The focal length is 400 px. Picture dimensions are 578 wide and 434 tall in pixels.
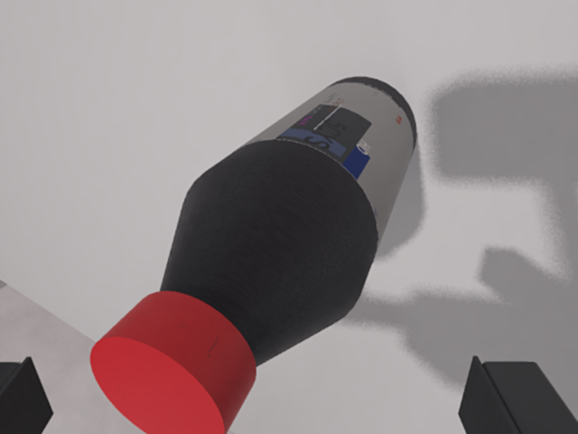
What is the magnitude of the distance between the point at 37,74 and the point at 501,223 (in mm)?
303

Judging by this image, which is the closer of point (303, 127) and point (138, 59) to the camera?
point (303, 127)

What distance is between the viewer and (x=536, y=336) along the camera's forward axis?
22.3 cm

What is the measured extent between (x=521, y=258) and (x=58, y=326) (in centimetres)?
62.4

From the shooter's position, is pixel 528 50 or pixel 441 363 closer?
pixel 528 50

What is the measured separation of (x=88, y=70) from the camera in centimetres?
25.4

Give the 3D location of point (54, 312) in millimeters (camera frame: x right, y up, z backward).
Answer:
(-246, -100, -421)

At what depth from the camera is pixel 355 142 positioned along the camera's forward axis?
0.125 m

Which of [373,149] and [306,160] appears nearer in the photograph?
[306,160]

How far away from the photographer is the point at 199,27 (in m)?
0.212

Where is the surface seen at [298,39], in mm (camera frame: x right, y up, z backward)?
(5, 87, -196)

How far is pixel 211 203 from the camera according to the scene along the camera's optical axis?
97 mm

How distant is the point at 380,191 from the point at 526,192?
107mm

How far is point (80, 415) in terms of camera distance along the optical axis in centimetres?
52.2

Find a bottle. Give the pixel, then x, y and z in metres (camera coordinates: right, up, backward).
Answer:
(261, 259), at (-0.006, -0.009, -0.087)

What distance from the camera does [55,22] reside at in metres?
0.245

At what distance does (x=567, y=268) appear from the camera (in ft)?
0.652

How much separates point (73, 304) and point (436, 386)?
0.340 meters
